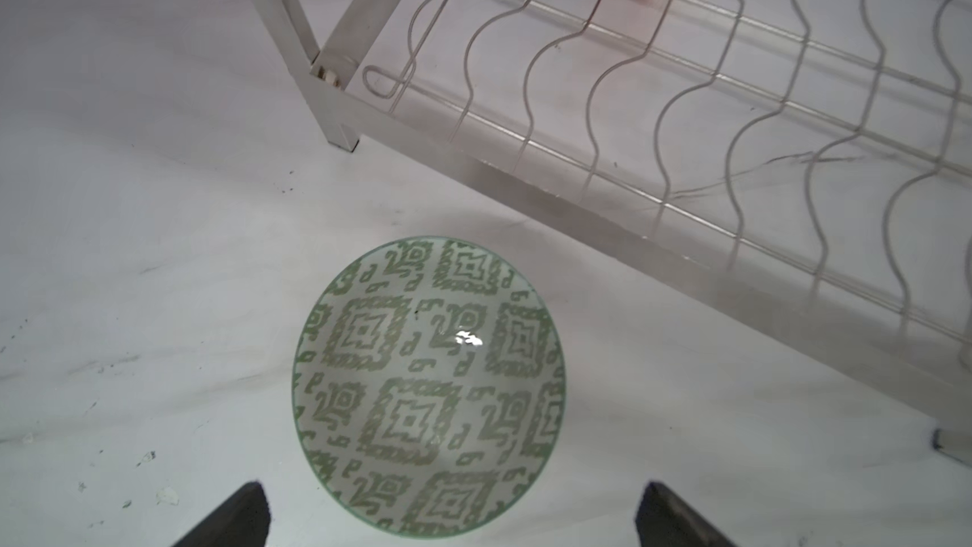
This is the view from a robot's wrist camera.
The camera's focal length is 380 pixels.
How far should the hand move laterally to line up with the green-patterned ceramic bowl at (431,364)?
Left 0.8 cm.
What distance separates the green-patterned ceramic bowl at (431,364) from the camera?
(A) 21.9 cm
(B) 40.5 cm
A
